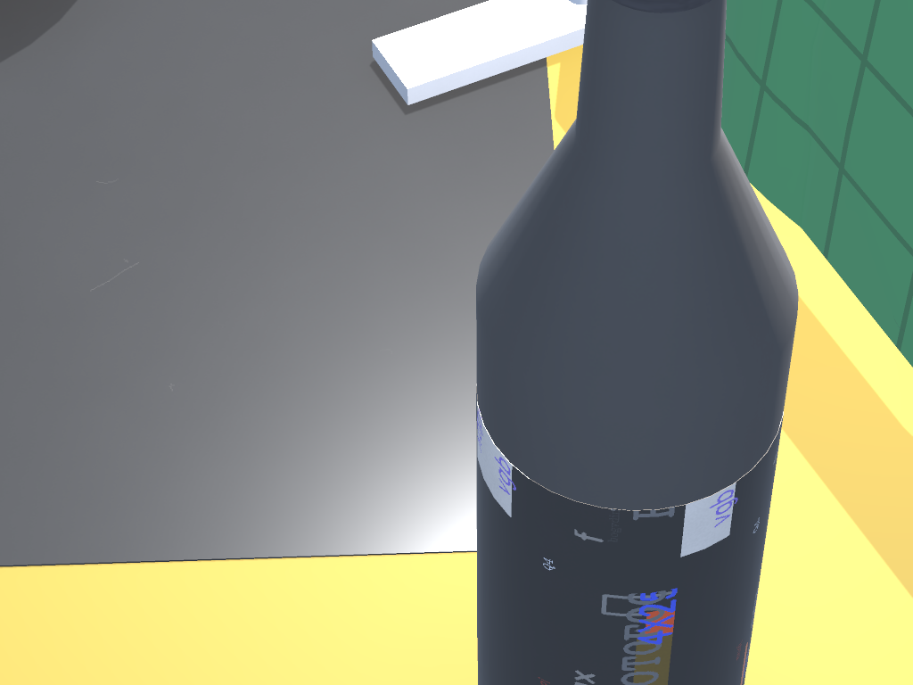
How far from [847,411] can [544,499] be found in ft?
0.765

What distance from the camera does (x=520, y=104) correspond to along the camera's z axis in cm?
88.4

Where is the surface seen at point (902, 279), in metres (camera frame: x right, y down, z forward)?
(0.134, -0.019, 0.723)

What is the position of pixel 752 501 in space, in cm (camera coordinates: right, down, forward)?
(7.3, 3.9, 59.2)

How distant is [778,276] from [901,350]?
193 millimetres

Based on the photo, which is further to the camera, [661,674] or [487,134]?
[487,134]

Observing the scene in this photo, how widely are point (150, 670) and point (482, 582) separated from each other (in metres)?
0.133

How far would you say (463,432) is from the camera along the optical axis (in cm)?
78.1

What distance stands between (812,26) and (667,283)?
21.9 cm

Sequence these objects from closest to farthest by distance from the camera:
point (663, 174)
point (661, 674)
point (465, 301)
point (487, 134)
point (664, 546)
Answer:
point (663, 174), point (664, 546), point (661, 674), point (465, 301), point (487, 134)

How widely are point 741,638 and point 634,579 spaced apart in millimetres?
62

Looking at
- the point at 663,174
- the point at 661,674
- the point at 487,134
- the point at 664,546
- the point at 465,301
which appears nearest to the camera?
the point at 663,174

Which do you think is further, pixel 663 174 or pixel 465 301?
pixel 465 301

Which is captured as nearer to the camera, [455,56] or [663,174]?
[663,174]

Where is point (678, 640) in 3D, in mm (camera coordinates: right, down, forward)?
(57, 76, 616)

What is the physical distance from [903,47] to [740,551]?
0.167 meters

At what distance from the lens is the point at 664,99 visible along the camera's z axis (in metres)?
0.504

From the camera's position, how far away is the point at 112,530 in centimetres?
75.6

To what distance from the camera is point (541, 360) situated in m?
0.548

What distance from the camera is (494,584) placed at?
62.8cm

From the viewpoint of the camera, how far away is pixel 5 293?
823 millimetres

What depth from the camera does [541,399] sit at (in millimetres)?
553

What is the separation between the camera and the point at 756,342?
54.8 centimetres
